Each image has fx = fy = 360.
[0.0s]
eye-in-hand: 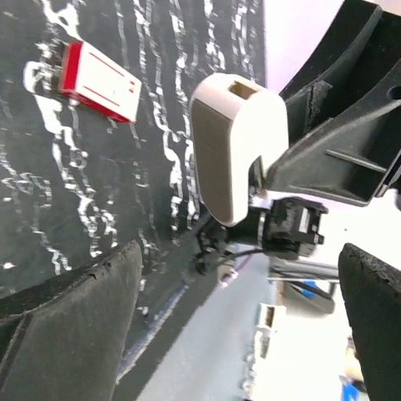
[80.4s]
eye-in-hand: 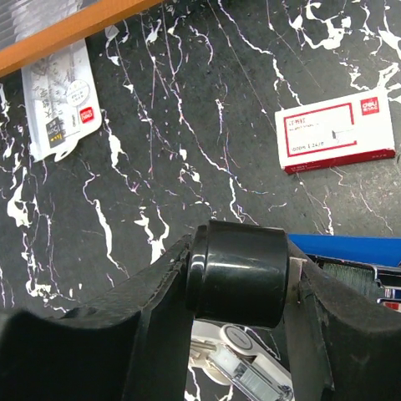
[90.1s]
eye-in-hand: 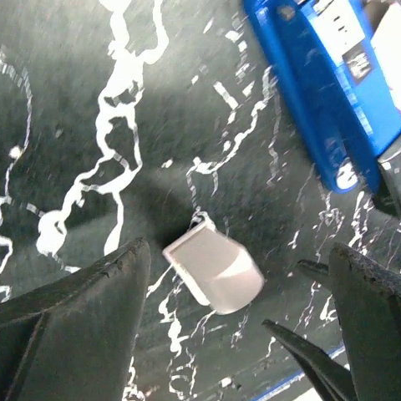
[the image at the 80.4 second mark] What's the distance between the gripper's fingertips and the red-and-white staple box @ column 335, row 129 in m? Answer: ~0.109 m
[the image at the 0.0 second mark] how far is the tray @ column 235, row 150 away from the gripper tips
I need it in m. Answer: ~0.040 m
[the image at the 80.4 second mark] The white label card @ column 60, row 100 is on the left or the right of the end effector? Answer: Left
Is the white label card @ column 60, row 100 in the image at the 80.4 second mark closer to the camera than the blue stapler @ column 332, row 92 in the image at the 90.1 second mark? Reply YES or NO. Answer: NO
